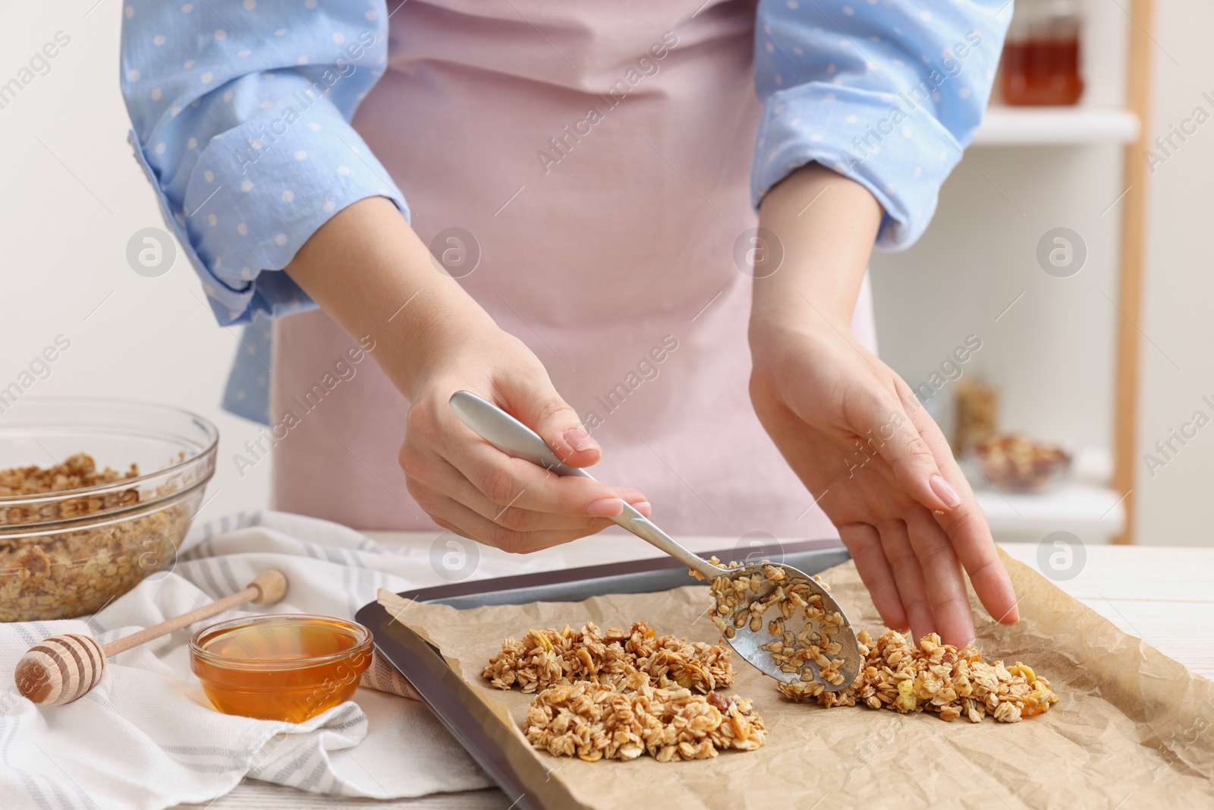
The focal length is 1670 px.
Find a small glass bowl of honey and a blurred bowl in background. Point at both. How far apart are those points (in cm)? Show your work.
Small glass bowl of honey: at (279, 664), depth ≈ 70.5 cm
Blurred bowl in background: at (1021, 463), depth ≈ 159.2 cm
Gap across the image ≈ 53.6 cm
Depth gap = 159.2 - 70.5 = 88.7 cm
Total distance = √(gap across the image² + depth gap²) = √(53.6² + 88.7²) = 103.6 cm
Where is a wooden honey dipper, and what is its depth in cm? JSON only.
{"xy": [88, 658], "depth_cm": 71.7}
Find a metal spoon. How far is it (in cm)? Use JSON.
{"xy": [646, 530], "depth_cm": 73.2}
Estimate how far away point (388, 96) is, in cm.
98.7
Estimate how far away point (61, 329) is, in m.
1.54
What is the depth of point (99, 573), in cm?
81.4
